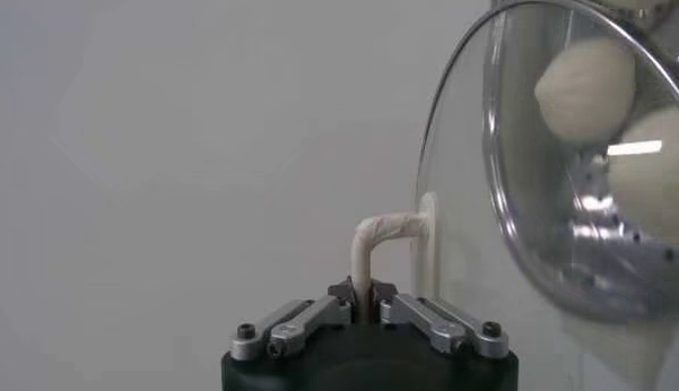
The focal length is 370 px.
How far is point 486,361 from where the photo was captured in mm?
145

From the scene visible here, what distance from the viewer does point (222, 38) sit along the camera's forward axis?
0.556m

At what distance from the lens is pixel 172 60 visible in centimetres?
55.8

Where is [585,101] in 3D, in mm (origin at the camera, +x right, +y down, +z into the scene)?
(173, -66, 261)

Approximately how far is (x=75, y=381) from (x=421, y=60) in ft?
2.344

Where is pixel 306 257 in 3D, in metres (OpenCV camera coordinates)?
(-0.049, 0.092, 0.555)

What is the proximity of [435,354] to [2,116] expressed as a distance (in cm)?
72.5

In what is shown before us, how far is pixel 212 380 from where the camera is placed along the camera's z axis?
55.3 cm

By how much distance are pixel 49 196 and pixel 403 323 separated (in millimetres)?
620

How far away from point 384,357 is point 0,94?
724 millimetres

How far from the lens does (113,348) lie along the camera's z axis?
55.2 cm

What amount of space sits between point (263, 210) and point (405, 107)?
263 millimetres

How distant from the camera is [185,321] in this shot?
0.554 meters

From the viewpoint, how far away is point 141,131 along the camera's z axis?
56.1 cm

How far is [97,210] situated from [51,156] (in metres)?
0.113

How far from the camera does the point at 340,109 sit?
1.846 ft

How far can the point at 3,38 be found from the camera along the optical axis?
0.573m

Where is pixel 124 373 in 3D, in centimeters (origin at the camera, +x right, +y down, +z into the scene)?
(-32.4, 26.8, 55.1)
